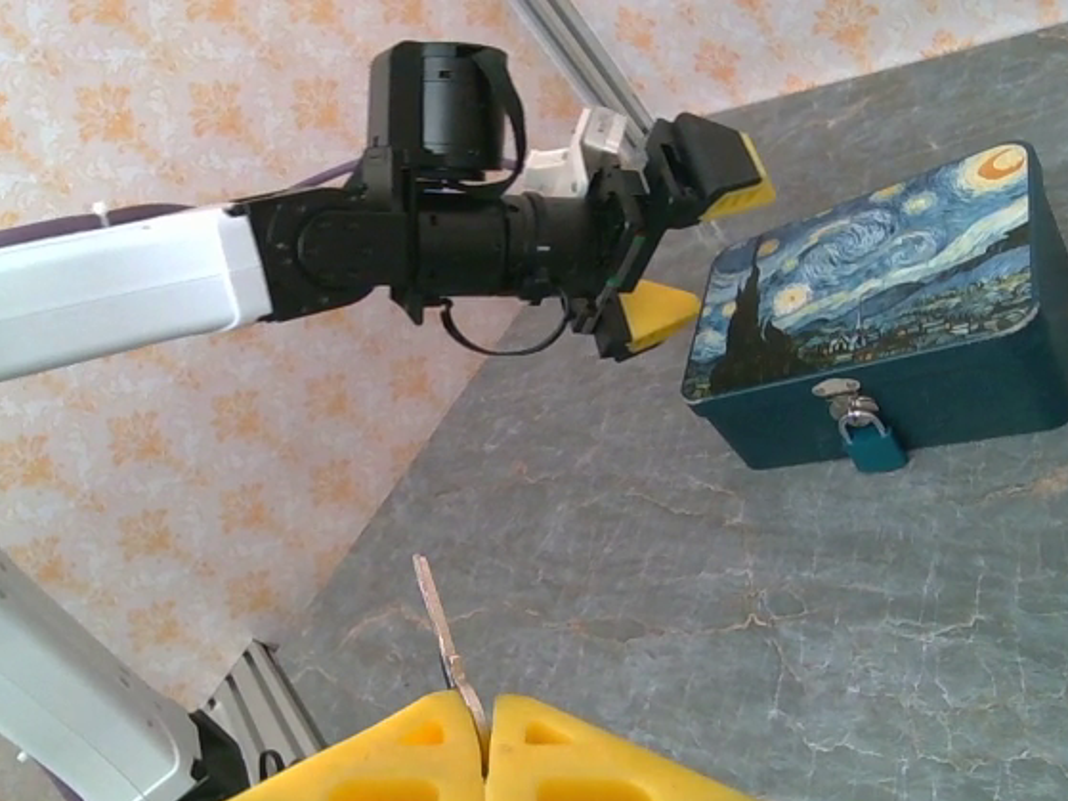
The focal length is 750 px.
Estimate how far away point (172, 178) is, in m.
0.670
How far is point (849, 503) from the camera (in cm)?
40.0
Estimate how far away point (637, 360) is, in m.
0.608
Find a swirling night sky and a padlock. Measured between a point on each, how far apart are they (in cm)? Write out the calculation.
Swirling night sky: at (895, 238), depth ≈ 38.3 cm
Padlock: at (870, 440), depth ≈ 38.4 cm
Difference across the image ≈ 10.5 cm
Depth difference = 38.4 - 38.3 = 0.1 cm
Total distance = sqrt(difference across the image^2 + depth difference^2) = sqrt(10.5^2 + 0.1^2) = 10.5 cm
